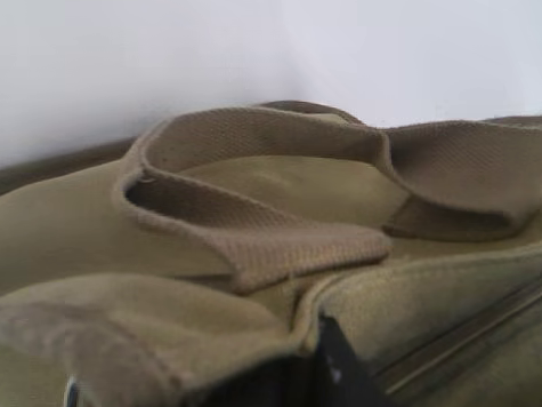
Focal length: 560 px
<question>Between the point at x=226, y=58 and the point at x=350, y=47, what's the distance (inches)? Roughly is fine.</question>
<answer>~4in</answer>
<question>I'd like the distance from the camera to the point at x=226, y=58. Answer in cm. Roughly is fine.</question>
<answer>Around 33cm.</answer>
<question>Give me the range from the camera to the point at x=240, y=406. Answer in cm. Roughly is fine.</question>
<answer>That's 8cm.</answer>
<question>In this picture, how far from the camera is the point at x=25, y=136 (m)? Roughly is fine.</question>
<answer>I'd estimate 0.27m.</answer>
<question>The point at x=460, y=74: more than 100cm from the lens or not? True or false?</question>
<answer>False</answer>
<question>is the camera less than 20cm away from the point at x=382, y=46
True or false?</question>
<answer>False</answer>
